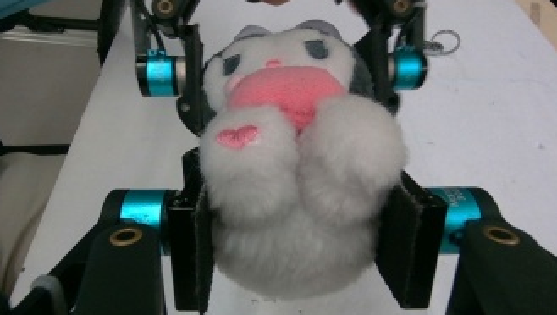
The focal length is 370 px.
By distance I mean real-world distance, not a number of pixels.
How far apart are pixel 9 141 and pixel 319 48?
125.3 cm

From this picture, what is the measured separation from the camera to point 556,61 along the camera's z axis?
437 millimetres

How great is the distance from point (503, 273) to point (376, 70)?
100mm

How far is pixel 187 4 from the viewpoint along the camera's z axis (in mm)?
128

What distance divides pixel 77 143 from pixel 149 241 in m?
0.271

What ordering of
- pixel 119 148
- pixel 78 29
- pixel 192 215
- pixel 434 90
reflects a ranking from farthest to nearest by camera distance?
pixel 78 29 > pixel 434 90 > pixel 119 148 > pixel 192 215

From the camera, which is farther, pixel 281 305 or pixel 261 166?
pixel 281 305

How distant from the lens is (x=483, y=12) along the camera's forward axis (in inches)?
19.43

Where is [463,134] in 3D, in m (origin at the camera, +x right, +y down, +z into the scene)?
(0.167, -0.021, 0.347)

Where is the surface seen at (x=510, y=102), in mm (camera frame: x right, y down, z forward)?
(230, -55, 383)

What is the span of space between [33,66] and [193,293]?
4.940 ft

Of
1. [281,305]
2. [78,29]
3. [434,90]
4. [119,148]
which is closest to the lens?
[281,305]

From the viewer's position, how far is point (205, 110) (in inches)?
5.14

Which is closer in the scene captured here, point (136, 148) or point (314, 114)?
point (314, 114)

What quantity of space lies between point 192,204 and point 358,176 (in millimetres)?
33

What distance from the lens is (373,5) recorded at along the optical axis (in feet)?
0.478

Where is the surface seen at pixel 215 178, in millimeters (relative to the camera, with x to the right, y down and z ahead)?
(-13, 4, 76)

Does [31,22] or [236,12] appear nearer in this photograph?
[236,12]

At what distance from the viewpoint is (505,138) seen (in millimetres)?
351

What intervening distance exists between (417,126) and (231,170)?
309mm

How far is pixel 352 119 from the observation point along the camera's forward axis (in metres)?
0.075

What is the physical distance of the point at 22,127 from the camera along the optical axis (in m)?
1.079

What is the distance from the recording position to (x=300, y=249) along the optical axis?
78mm
